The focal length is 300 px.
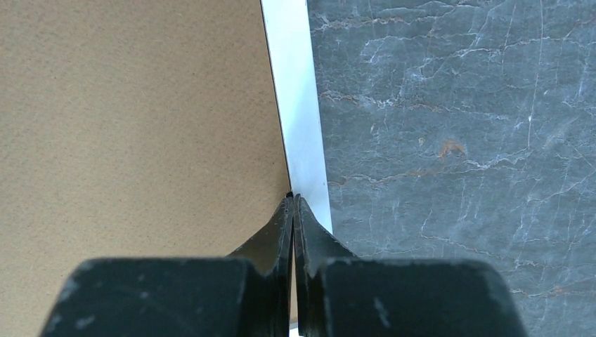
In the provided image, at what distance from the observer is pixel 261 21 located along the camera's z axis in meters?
0.129

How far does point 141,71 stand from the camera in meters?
0.129

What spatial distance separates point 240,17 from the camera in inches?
4.98

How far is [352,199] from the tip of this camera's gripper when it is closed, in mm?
52

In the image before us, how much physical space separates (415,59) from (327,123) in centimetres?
5.8

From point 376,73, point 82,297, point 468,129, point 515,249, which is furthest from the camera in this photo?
point 515,249

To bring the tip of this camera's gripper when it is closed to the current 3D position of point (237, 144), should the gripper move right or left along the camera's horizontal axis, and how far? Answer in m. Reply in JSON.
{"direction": "left", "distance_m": 0.027}

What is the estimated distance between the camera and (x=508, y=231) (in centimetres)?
21.9

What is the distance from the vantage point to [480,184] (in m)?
0.200

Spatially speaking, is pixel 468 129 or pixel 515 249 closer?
pixel 468 129

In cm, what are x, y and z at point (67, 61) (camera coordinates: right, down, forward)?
(-9.4, -4.4, 12.3)

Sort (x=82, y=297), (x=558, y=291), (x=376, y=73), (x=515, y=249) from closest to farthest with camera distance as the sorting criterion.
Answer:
(x=82, y=297), (x=376, y=73), (x=515, y=249), (x=558, y=291)

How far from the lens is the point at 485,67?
171 millimetres

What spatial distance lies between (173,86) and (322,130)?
3.07 inches

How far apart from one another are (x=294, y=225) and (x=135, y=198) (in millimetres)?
90

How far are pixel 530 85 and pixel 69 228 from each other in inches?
10.51

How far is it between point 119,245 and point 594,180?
0.312m

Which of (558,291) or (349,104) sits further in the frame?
(558,291)

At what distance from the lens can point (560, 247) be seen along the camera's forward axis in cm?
23.4

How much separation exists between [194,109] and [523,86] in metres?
0.188

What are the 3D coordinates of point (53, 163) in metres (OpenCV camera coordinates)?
(-0.110, -0.003, 0.137)

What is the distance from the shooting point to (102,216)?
0.151 m

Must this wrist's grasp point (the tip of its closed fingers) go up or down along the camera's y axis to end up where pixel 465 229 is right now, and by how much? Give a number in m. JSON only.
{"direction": "down", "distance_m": 0.025}

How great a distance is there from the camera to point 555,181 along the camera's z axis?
21.0cm

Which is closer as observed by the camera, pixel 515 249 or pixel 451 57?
pixel 451 57

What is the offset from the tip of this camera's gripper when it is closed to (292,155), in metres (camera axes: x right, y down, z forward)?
(0.000, -0.024, 0.004)

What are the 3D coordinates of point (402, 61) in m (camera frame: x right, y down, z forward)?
(0.057, -0.058, 0.162)
